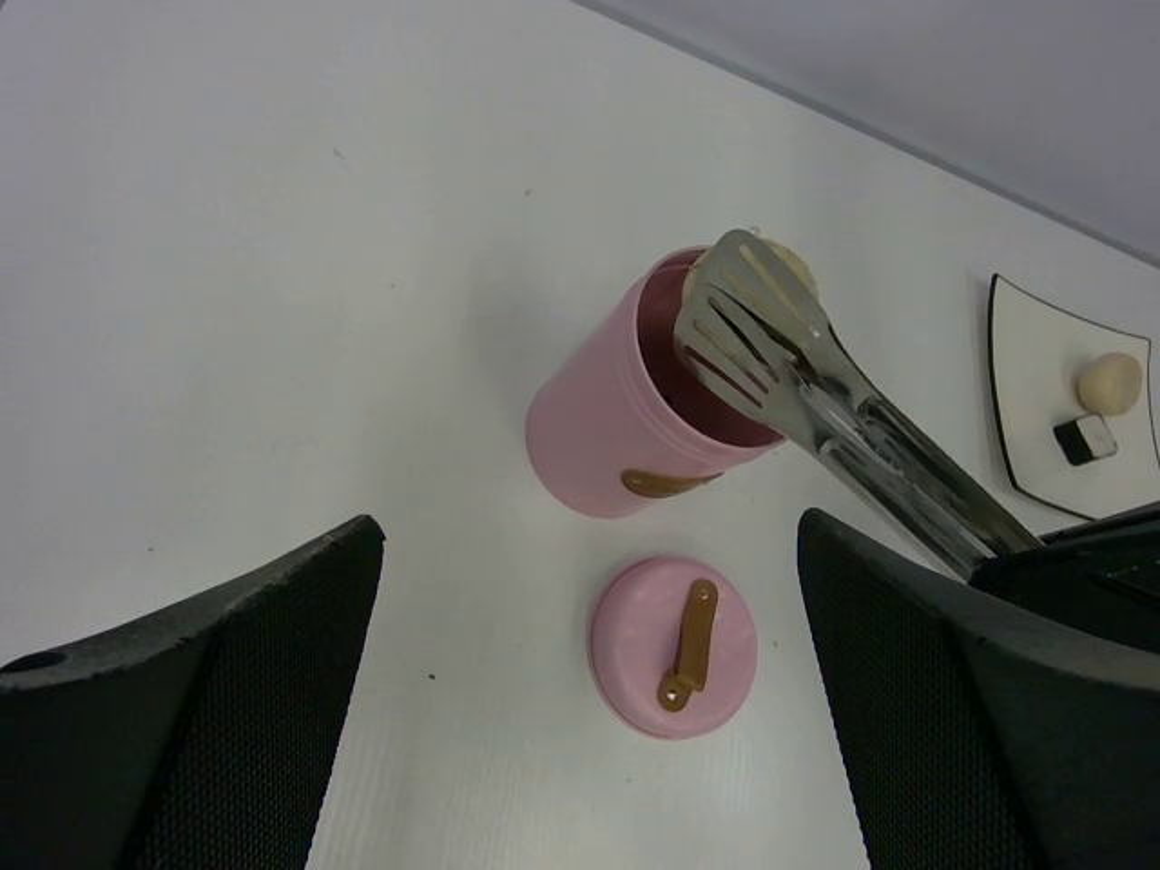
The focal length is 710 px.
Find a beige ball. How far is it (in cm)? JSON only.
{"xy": [1110, 385], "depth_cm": 64.4}
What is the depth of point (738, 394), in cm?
29.6
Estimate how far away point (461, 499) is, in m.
0.424
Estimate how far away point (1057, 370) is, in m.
0.680
